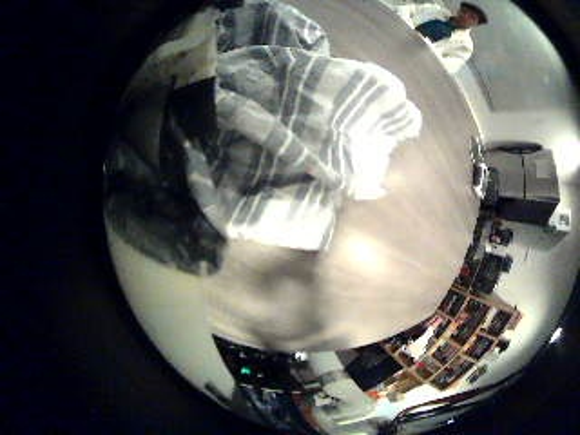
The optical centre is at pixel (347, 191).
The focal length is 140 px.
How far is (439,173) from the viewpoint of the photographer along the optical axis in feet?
1.134

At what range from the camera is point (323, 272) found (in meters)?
0.206

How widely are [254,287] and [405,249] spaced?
1.025 feet

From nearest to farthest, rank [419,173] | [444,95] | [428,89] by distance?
[419,173] → [428,89] → [444,95]

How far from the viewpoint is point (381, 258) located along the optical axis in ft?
0.852

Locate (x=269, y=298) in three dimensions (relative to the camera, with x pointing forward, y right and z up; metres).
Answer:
(0.165, -0.129, -0.175)

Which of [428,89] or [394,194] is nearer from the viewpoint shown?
[394,194]

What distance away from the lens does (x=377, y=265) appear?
258 millimetres

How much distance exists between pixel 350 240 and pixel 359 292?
0.132 meters

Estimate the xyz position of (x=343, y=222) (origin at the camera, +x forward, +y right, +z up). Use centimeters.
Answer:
(21.5, -0.7, -4.9)

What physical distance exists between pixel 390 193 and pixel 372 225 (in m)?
0.073

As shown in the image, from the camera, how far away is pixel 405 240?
290 millimetres

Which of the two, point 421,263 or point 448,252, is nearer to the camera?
point 421,263

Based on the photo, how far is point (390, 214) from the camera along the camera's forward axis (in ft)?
0.863

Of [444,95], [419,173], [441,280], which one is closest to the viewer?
[419,173]

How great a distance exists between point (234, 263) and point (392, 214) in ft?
0.940

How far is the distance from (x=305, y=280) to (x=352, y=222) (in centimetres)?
12.6

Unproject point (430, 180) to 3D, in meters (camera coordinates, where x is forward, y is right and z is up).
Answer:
(0.323, 0.217, 0.030)

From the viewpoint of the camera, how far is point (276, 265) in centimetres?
17.3

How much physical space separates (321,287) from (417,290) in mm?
348

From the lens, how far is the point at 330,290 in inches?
8.42

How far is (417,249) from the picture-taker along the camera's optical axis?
12.54 inches

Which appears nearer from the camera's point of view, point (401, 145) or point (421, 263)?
point (401, 145)
